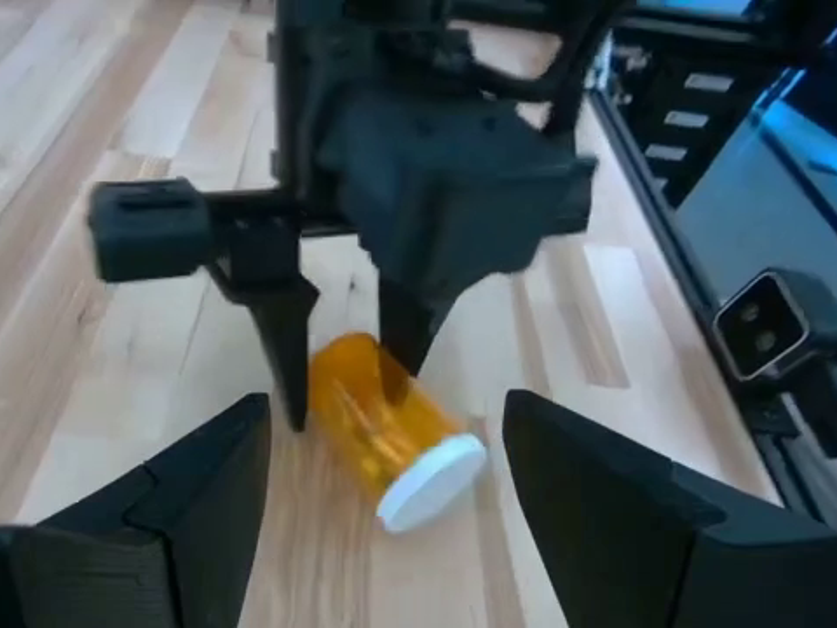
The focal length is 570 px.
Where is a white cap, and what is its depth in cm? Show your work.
Position in the image: (440, 473)
Edges: (384, 524), (478, 441)
Size in pixels = √((478 - 384)² + (524 - 441)²) = 125 px
Real size ≈ 4.4 cm
Distance = focal length × real size / size in pixels = 570 × 4.4 / 125 = 20.1 cm
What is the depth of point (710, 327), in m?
0.312
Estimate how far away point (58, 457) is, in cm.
22.8
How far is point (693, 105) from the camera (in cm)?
60.6
